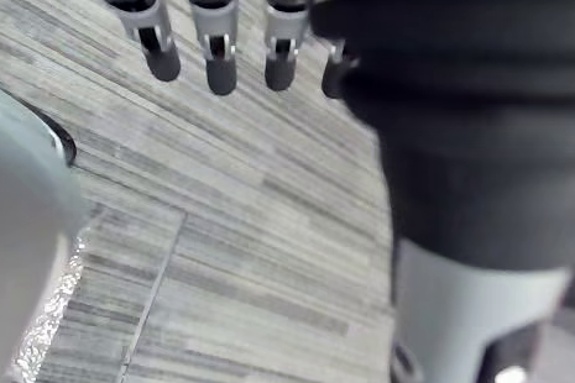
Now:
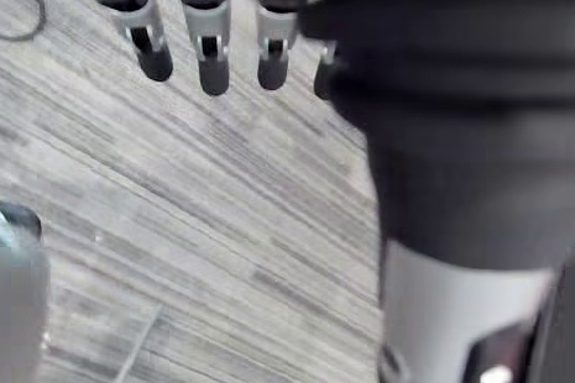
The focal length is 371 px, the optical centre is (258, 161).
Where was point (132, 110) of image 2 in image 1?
hidden
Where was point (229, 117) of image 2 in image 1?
hidden
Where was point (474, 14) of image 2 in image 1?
on the gripper
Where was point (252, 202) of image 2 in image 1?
[255, 115]
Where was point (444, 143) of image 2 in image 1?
on the gripper
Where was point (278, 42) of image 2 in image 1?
on the gripper
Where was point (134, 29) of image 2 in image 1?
on the gripper
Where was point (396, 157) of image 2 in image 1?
on the gripper
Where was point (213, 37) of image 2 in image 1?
on the gripper
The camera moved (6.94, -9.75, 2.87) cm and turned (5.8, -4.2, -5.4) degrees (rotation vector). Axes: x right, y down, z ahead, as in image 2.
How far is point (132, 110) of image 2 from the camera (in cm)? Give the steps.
Same point in image 1: hidden, so can't triangulate
Depth by eye: about 67.2 cm
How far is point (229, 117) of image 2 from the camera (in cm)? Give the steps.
Same point in image 1: hidden, so can't triangulate
Depth by eye: about 76.8 cm
